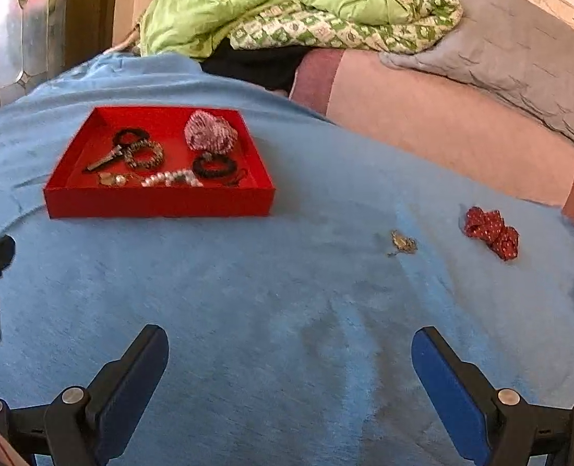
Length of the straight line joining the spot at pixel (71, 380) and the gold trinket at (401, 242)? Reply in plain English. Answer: The segment joining the spot at pixel (71, 380) and the gold trinket at (401, 242) has a length of 34.1 cm.
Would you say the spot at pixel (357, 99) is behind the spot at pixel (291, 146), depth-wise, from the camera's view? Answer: Yes.
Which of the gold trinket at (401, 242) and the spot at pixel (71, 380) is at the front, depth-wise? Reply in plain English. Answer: Measured from the camera, the closer of the gold trinket at (401, 242) and the spot at pixel (71, 380) is the spot at pixel (71, 380).
